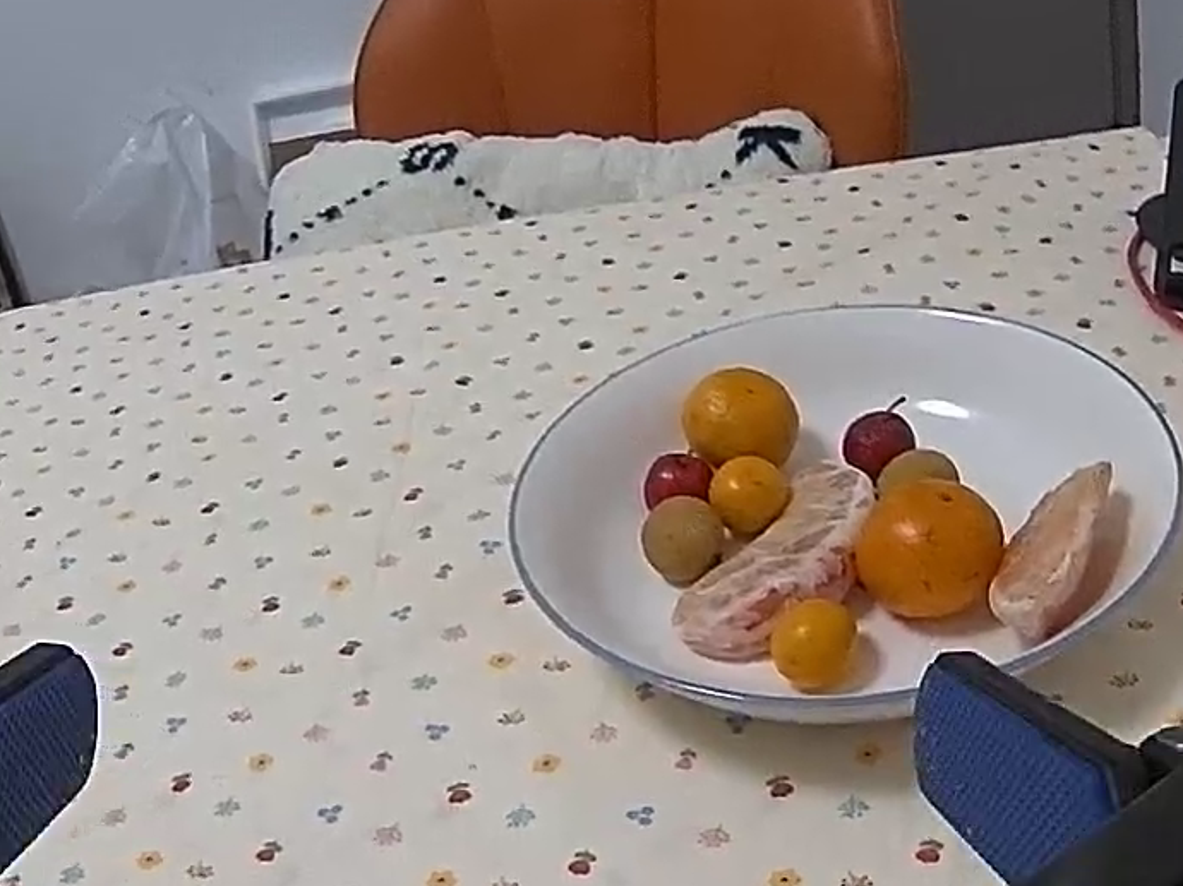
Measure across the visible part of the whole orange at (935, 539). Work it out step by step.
Actual span ≈ 4.2 cm
Edges: (896, 618), (962, 486)
Apparent span = √((962 − 896)² + (618 − 486)²) = 148 px
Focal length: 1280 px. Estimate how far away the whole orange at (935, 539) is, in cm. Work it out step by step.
Depth = focal length × actual span ÷ apparent span = 1280 × 4.2 ÷ 148 = 36.3 cm
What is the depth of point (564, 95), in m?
1.030
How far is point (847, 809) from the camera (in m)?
0.308
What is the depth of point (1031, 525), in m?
0.344
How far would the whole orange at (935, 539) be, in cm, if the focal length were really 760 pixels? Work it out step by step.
Depth = focal length × actual span ÷ apparent span = 760 × 4.2 ÷ 148 = 21.6 cm
